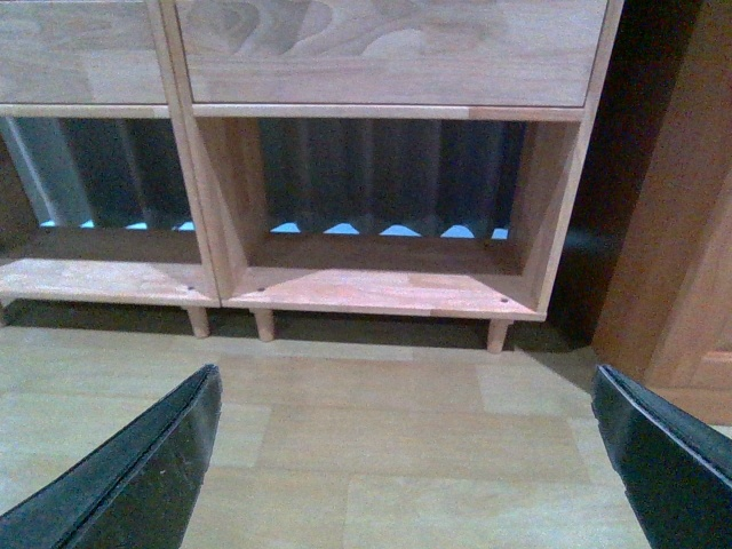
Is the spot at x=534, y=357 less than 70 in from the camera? Yes
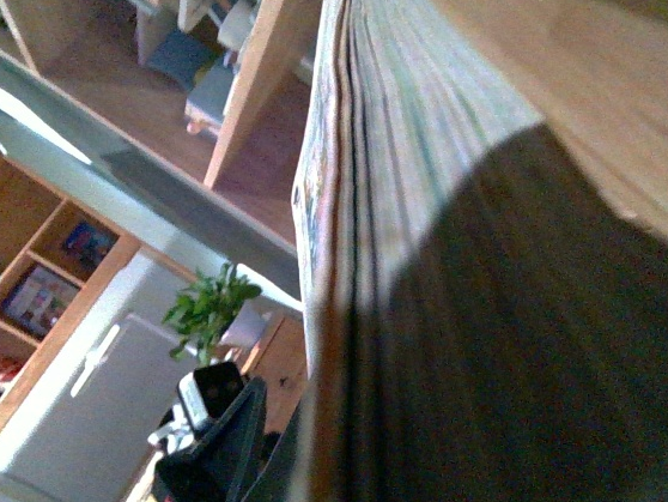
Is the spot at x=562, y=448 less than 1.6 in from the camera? No
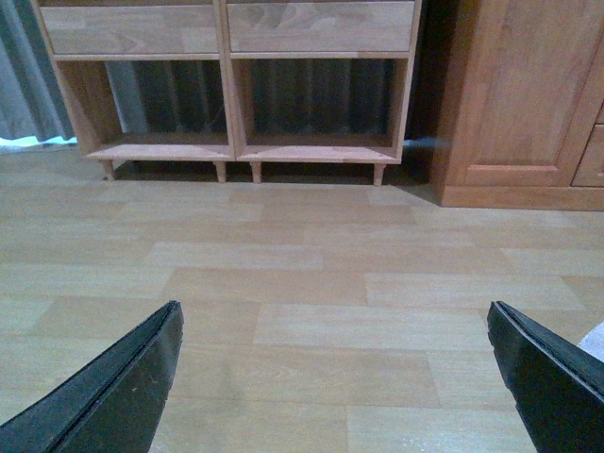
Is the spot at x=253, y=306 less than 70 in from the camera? Yes
